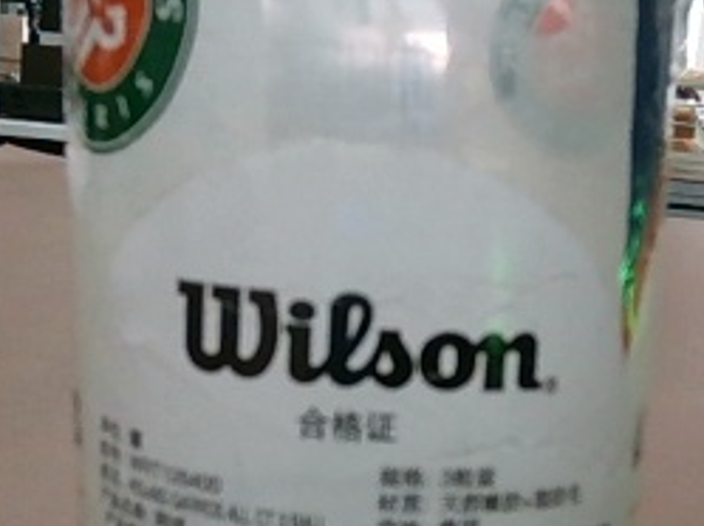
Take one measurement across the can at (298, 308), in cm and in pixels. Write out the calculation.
True span ≈ 5.5 cm
Edges: (80, 308), (643, 308)
Apparent span = 643 - 80 = 563 px
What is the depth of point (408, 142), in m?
0.093
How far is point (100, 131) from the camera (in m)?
0.102
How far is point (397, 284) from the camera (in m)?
0.095
